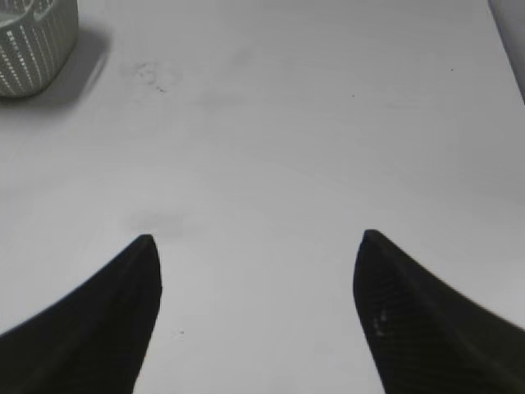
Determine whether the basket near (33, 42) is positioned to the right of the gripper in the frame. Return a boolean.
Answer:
false
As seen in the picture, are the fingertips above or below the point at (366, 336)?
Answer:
In the picture, the fingertips are above the point at (366, 336).
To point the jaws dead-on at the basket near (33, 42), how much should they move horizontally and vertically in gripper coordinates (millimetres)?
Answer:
Move the gripper 194 mm to the left and 38 mm up.
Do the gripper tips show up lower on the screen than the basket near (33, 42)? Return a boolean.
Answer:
True.
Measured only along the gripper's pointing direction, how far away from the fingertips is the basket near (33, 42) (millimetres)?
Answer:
Close to 281 mm.
